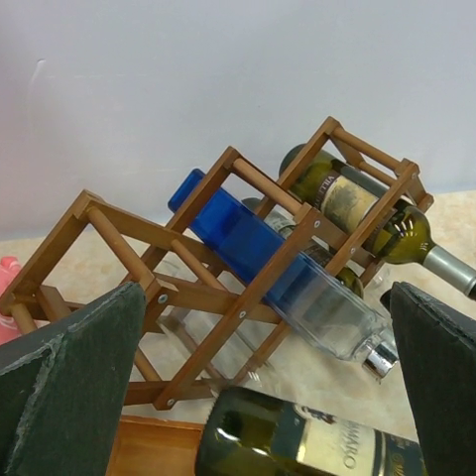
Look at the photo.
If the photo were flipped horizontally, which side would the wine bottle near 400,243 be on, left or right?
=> left
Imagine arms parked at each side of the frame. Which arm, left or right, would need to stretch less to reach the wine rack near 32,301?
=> left
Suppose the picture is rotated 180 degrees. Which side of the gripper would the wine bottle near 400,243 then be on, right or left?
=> left
